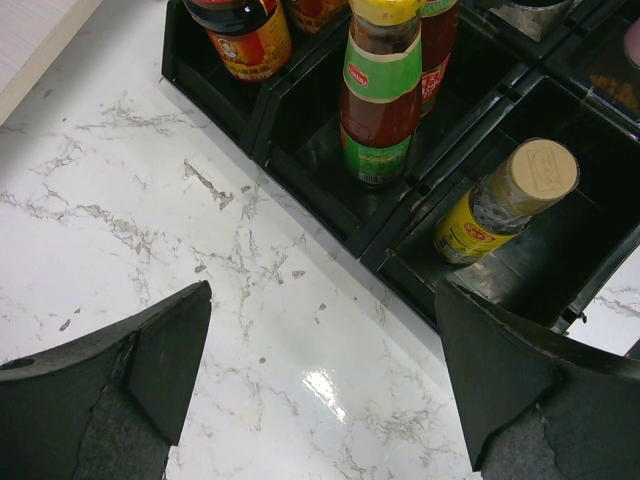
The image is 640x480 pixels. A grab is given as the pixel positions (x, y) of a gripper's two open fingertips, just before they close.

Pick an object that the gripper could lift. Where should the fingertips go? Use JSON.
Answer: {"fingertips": [[472, 164], [549, 236]]}

